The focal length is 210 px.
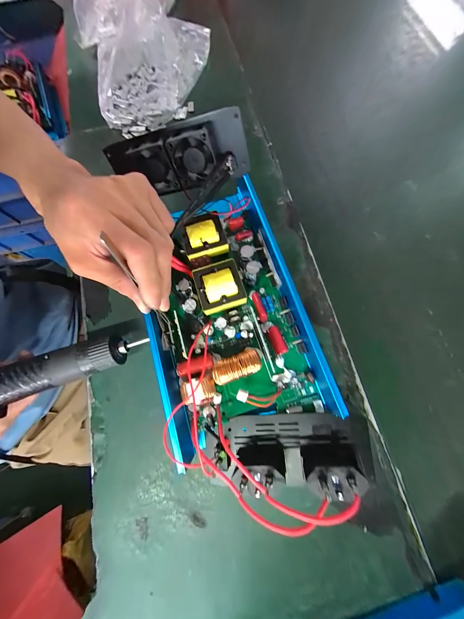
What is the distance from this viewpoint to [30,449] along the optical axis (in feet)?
1.09

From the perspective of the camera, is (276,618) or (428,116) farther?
(428,116)

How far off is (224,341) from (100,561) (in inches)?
8.89

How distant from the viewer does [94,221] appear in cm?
13.3

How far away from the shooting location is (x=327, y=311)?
0.24 meters

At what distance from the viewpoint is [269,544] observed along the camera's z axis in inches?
7.48

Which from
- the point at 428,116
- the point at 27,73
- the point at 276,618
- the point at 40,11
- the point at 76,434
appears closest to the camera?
the point at 276,618

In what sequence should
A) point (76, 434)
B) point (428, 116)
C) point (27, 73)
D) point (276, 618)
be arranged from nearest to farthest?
point (276, 618) → point (76, 434) → point (27, 73) → point (428, 116)

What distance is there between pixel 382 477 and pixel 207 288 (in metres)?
0.24

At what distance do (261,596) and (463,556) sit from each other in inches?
7.01

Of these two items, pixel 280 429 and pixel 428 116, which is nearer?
pixel 280 429

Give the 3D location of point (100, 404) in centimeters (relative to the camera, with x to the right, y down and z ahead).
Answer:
(-13.9, 10.1, 22.7)

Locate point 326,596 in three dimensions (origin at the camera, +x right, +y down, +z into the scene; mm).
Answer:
(78, 239, 178)

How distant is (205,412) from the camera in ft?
0.66

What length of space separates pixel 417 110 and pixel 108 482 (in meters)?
1.45

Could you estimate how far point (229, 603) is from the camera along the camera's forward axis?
7.08 inches

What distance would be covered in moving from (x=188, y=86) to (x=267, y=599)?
2.082ft

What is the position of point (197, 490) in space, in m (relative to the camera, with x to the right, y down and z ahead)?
(-0.032, 0.172, 0.204)

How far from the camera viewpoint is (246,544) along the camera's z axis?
0.623 feet

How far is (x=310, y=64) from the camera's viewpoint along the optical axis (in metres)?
0.83

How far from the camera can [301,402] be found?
0.20 metres

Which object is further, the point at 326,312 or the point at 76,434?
the point at 76,434

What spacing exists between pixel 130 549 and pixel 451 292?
83.2cm
